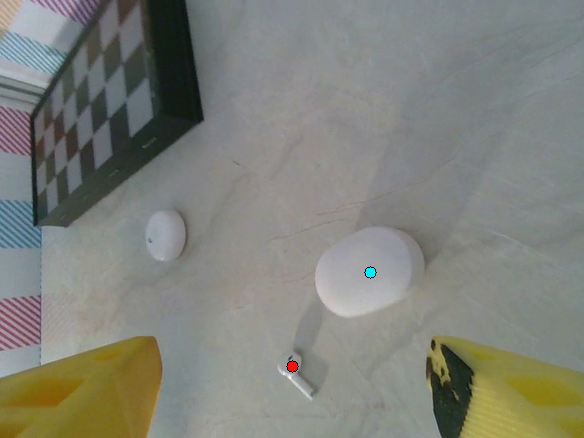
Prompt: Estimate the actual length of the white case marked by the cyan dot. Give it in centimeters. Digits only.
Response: 6.1

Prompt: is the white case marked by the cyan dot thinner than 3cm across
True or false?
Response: False

